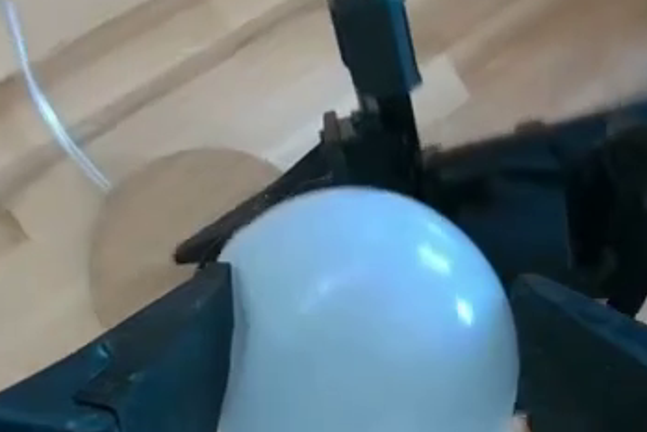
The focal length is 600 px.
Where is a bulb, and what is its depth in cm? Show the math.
Pixel: (366, 416)
Opposite edges: (232, 353), (516, 353)
Span in pixels = 516 - 232 = 284 px
True span ≈ 4.7 cm
Distance = focal length · true span / span in pixels = 600 · 4.7 / 284 = 9.9 cm
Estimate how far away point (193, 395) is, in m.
0.084
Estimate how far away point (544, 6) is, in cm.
45.7
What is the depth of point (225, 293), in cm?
9.9
